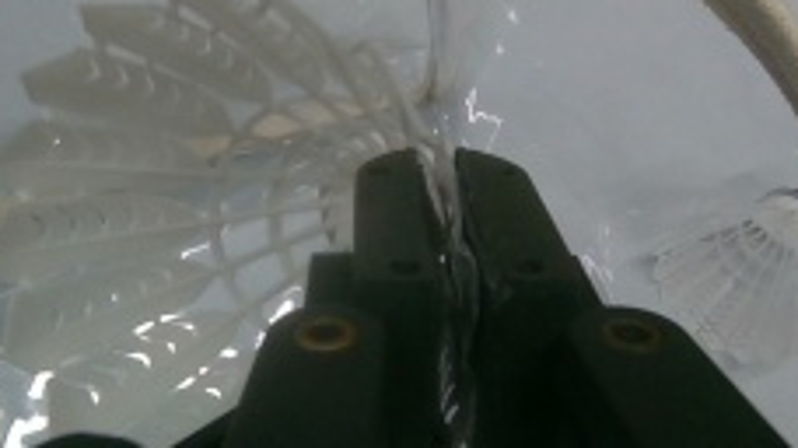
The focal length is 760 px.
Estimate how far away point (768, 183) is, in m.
0.332
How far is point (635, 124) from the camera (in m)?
0.331
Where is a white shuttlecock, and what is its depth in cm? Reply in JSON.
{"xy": [740, 278], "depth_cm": 31.3}
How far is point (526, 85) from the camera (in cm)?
32.9
